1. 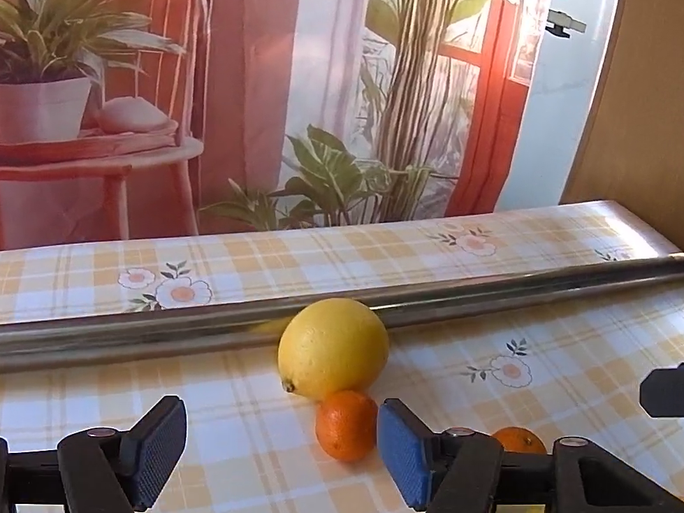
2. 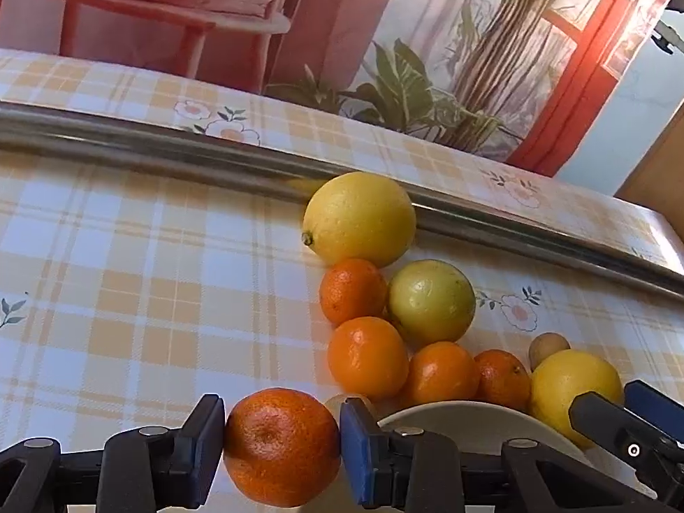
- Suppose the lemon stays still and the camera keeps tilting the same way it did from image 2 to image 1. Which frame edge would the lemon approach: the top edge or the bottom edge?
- The bottom edge
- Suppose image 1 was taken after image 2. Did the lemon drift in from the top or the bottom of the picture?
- The top
